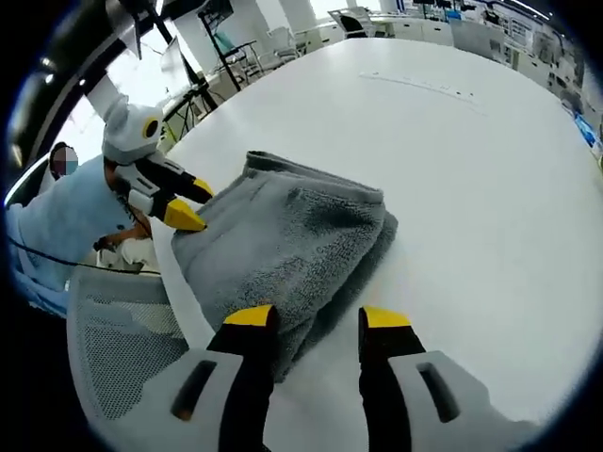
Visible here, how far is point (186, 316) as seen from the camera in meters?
0.19

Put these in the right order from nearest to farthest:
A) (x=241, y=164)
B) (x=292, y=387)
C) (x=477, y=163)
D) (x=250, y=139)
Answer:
(x=292, y=387), (x=477, y=163), (x=241, y=164), (x=250, y=139)

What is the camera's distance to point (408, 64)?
363 mm

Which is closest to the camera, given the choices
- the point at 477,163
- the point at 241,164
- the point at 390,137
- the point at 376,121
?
the point at 477,163

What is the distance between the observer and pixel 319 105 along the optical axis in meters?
0.33

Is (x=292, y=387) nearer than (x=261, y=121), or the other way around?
(x=292, y=387)

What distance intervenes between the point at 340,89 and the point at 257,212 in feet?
1.09

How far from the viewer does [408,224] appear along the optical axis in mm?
165

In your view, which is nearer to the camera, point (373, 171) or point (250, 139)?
point (373, 171)

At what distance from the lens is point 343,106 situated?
30.1cm

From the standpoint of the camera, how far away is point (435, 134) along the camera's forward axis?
0.21 m

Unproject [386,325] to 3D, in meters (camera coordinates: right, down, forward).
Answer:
(0.036, 0.050, 0.079)

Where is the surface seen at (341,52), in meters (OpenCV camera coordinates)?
(0.122, -0.642, 0.558)

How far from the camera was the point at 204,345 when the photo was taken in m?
0.16

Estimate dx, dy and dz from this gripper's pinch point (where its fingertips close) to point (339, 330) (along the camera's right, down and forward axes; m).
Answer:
(0.012, 0.033, 0.011)

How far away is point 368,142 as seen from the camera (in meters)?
0.23

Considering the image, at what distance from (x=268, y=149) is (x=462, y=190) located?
0.27 metres

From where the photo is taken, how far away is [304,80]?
0.44 meters

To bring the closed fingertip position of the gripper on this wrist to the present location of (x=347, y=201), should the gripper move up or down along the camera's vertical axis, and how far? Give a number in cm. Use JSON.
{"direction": "up", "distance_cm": 6.7}

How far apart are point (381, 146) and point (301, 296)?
0.656 ft

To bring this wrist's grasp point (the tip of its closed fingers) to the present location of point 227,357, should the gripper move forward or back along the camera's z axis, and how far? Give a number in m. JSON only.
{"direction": "back", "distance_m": 0.072}

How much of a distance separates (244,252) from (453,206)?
0.20 m

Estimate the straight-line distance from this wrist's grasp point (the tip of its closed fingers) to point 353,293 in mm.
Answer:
34

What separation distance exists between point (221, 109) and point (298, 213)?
1.968 ft

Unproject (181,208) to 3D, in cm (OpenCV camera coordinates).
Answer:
(-13.4, -1.1, 17.7)

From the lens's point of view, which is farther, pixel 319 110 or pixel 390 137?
pixel 319 110

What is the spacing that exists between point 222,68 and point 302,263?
2.47 metres
